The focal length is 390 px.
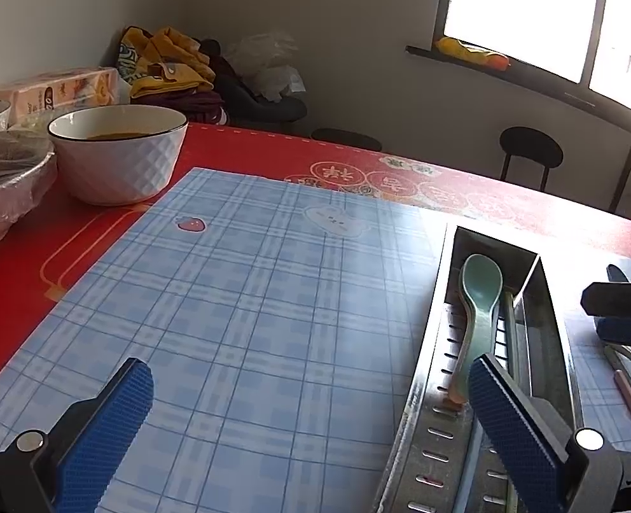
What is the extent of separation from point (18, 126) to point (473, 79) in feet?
4.23

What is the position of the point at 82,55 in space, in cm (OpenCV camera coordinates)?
(-51.8, -44.6, 67.5)

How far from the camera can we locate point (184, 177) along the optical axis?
418 mm

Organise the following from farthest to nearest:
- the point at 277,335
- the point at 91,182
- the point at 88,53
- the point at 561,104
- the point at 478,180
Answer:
1. the point at 561,104
2. the point at 88,53
3. the point at 478,180
4. the point at 91,182
5. the point at 277,335

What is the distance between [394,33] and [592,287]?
3.977 feet

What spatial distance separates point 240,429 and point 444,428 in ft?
0.35

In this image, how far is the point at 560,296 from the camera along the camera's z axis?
328 mm

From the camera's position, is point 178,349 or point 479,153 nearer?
point 178,349

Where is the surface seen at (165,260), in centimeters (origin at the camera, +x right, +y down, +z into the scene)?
(-11.4, 0.3, 28.1)

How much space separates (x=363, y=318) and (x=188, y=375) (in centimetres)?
12.3

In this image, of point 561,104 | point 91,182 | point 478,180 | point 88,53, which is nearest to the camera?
point 91,182

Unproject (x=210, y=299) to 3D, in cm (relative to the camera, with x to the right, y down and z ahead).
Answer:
(-7.0, 2.9, 25.4)

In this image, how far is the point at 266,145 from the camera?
56.3cm

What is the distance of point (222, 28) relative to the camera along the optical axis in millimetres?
1136

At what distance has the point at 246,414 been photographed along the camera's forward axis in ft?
0.60

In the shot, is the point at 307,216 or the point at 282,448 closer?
the point at 282,448

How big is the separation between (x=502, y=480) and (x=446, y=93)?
4.200 feet

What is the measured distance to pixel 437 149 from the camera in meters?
1.29

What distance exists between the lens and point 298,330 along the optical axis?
0.24 metres

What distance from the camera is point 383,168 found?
553mm

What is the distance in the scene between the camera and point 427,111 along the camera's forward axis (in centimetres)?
123.4

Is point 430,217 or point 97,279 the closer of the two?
point 97,279

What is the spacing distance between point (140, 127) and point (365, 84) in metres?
0.99
